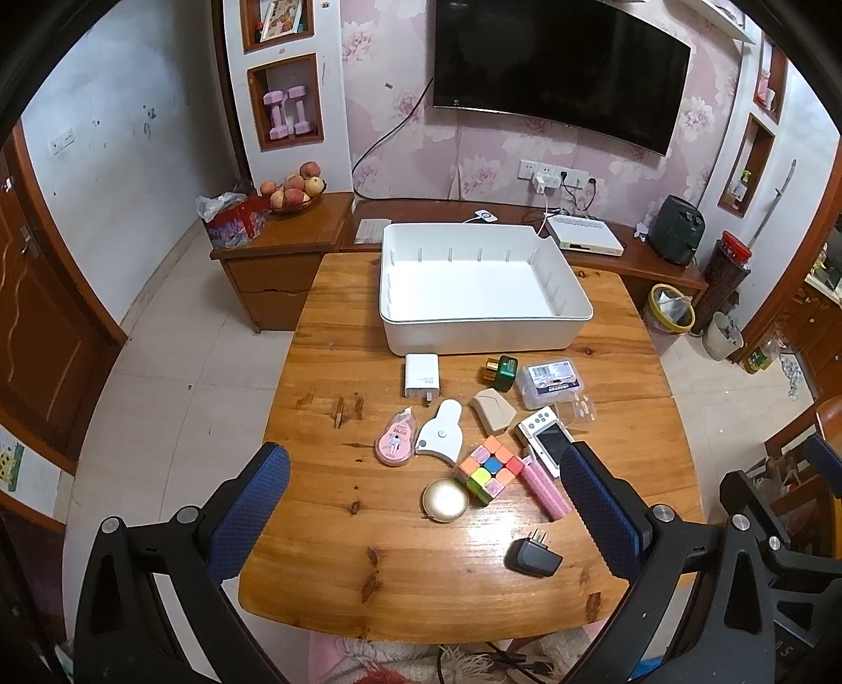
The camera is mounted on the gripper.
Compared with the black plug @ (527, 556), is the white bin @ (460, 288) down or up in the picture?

Up.

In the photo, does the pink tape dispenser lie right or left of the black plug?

Left.

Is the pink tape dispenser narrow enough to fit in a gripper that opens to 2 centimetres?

No.

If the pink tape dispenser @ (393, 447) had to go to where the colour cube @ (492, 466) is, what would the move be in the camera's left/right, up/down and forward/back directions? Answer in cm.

11.0 centimetres to the right, then 0.9 centimetres down, then 4.8 centimetres back.

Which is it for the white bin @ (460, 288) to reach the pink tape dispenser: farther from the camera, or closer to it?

Closer.

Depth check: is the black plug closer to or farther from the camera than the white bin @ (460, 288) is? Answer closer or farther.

Closer.

